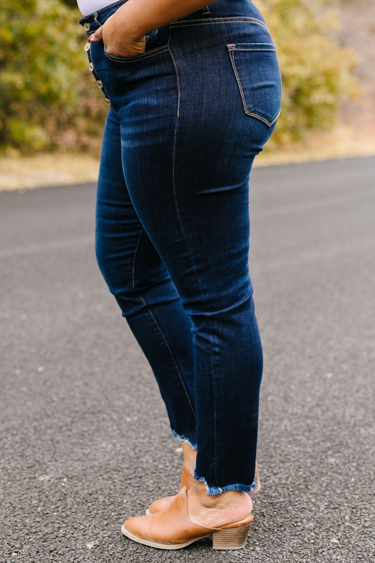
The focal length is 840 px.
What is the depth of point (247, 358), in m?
1.58
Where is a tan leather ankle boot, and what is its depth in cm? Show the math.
Position in the image: (183, 528)
Endpoints: (123, 524), (248, 532)
Apparent span = √((248 − 123)² + (532 − 524)²) = 125 px
True span ≈ 25.1 cm
Distance = focal length × true span ÷ apparent span = 840 × 25.1 ÷ 125 = 168.7 cm
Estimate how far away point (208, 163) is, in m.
1.49
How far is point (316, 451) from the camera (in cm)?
209.8
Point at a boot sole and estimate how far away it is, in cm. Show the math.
Position in the image: (217, 539)
Endpoints: (126, 536), (247, 537)
Apparent span = √((247 − 126)² + (537 − 536)²) = 121 px
True span ≈ 24.1 cm
Distance = focal length × true span ÷ apparent span = 840 × 24.1 ÷ 121 = 167.3 cm
